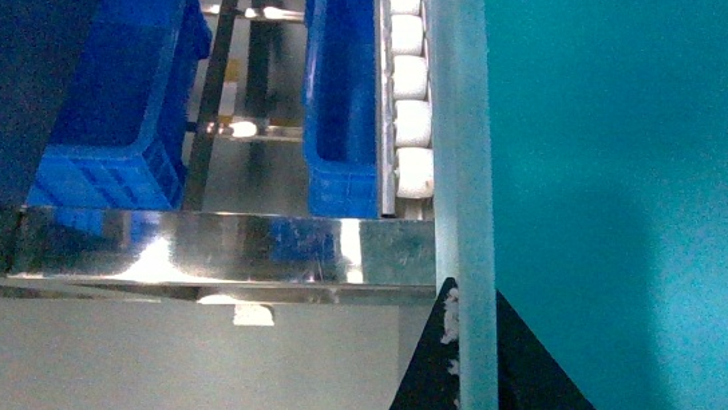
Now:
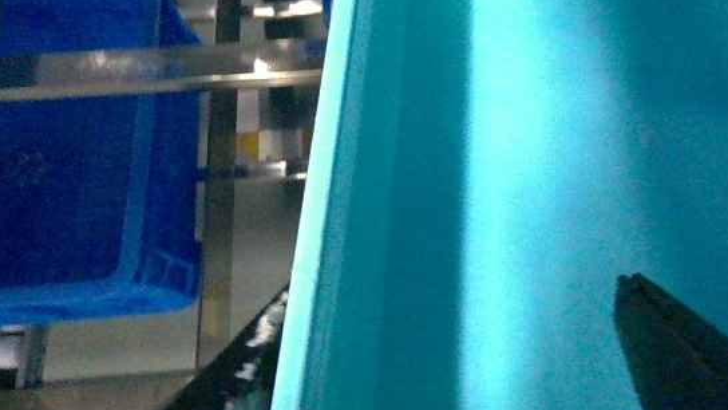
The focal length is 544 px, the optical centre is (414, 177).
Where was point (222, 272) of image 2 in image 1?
[197, 195]
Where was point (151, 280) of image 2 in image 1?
[152, 166]
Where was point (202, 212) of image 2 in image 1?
[188, 146]
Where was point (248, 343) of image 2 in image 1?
on the gripper
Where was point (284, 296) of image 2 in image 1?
on the gripper
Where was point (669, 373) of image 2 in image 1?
on the gripper
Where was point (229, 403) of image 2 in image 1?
on the gripper
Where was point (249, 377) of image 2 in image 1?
on the gripper
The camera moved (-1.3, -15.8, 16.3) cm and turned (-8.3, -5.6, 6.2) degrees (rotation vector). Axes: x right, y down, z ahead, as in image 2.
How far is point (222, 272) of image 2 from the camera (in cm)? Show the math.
Same point in image 1: (197, 195)
Lens distortion: small
With the camera's turn undone = (197, 195) rotated by (8.3, 5.6, -6.2) degrees = (255, 137)
Shift in y = 137 - 272 = -135 px
Pixels from centre = 137 - 177 = -40 px
Depth = (focal length × move down - pixels from centre × move ahead) / shift = (544 × (-15.8) - (-40) × 16.3) / (-135) = (-8595.2 - (-652)) / (-135) = -7943.2 / (-135) = 58.8 cm
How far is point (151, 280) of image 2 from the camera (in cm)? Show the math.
Same point in image 1: (152, 166)
Lens distortion: small
With the camera's turn undone = (152, 166) rotated by (8.3, 5.6, -6.2) degrees = (209, 113)
Shift in y = 113 - 280 = -167 px
Pixels from centre = 113 - 177 = -64 px
Depth = (focal length × move down - pixels from centre × move ahead) / shift = (544 × (-15.8) - (-64) × 16.3) / (-167) = (-8595.2 - (-1043.2)) / (-167) = -7552 / (-167) = 45.2 cm
